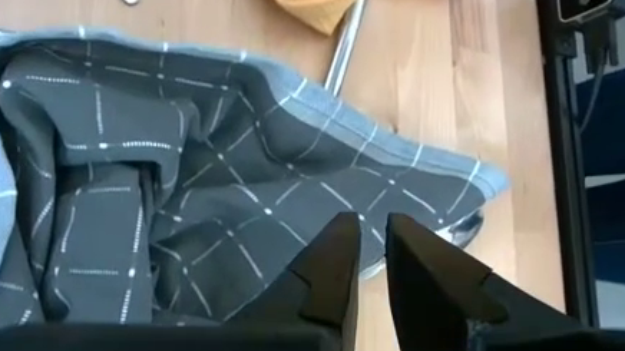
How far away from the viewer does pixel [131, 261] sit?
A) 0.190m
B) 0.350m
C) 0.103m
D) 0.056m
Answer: A
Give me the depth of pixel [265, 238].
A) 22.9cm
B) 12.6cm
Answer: A
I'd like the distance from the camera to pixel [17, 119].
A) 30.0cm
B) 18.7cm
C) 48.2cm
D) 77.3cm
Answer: B
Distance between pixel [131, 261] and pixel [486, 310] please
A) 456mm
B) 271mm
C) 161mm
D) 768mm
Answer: C
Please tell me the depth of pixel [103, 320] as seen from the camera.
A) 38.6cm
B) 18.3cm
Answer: B
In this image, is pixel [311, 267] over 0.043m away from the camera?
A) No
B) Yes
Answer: B
